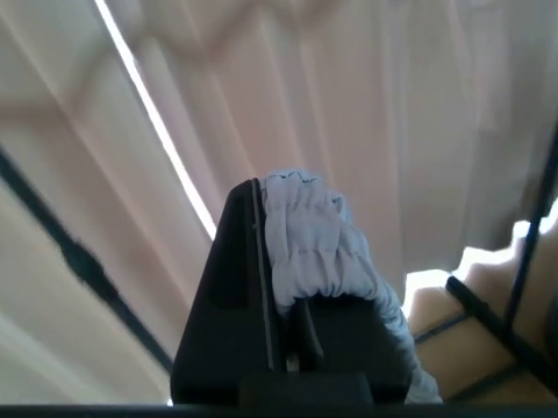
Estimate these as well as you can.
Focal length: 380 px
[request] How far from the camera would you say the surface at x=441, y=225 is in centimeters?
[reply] 104.8
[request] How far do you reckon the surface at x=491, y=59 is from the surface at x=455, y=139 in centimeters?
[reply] 16.7
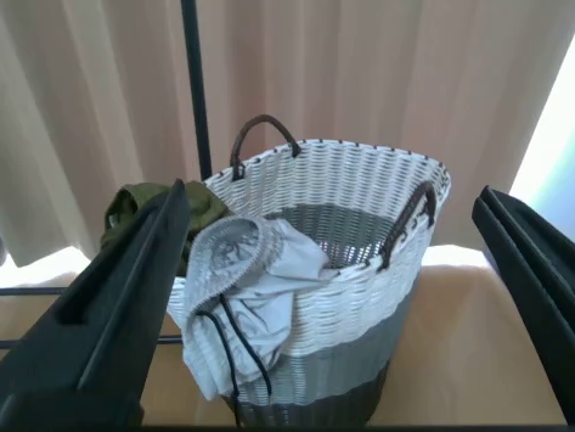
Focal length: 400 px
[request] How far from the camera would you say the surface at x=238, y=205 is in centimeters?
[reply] 66.9
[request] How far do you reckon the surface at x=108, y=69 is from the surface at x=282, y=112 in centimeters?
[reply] 38.1
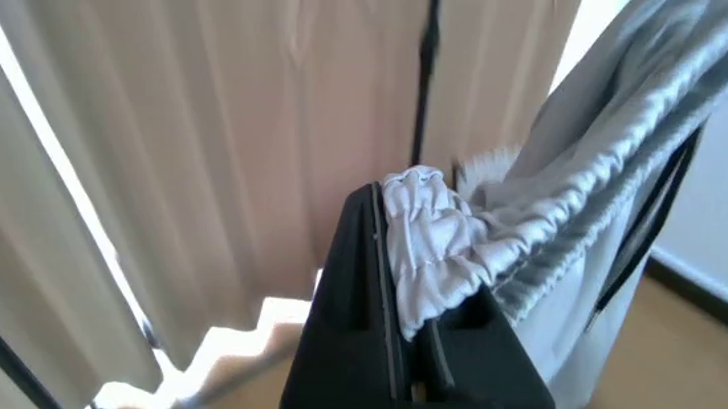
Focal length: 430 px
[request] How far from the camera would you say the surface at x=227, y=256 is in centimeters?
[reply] 96.8
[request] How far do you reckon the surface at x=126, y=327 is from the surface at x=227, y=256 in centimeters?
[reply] 25.2
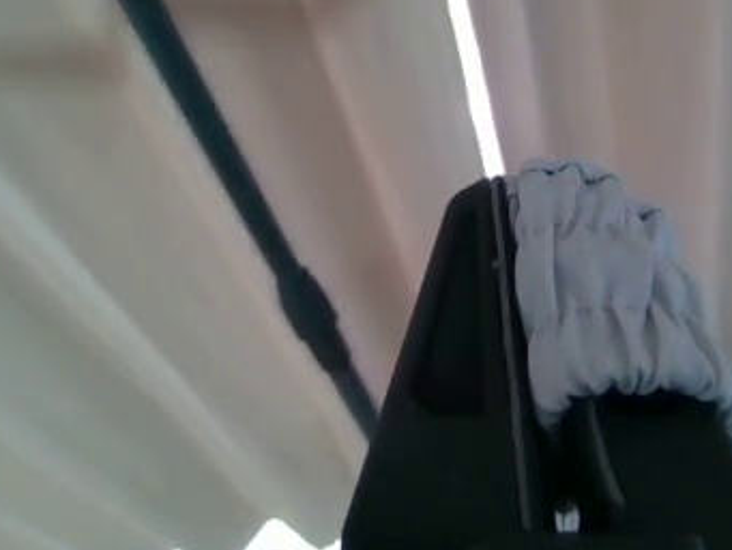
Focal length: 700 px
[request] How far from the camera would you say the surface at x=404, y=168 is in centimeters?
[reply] 66.3
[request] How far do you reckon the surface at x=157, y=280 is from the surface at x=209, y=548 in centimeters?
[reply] 69.9
